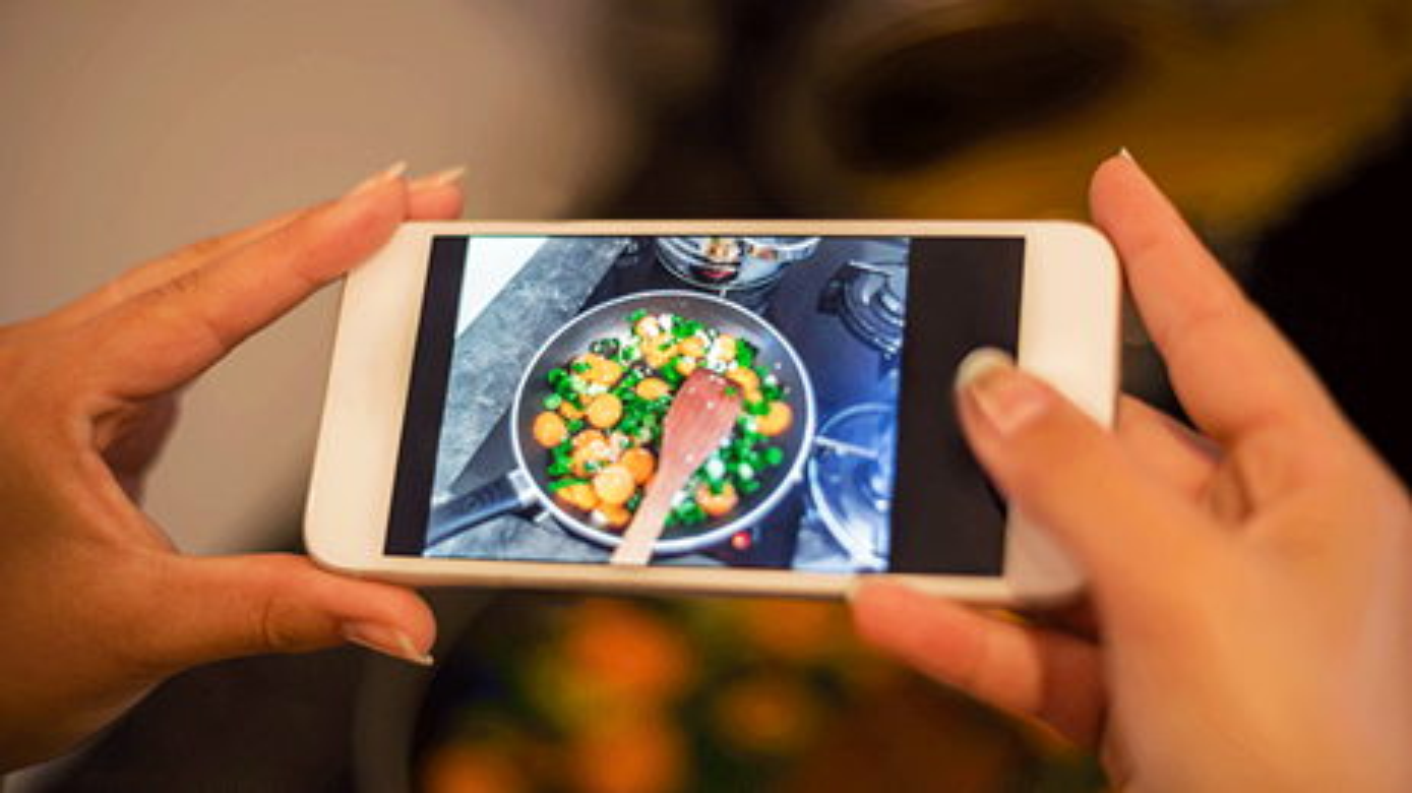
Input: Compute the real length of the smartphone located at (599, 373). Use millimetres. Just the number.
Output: 134
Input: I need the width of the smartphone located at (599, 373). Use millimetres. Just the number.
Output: 62
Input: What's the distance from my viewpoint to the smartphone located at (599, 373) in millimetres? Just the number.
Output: 188
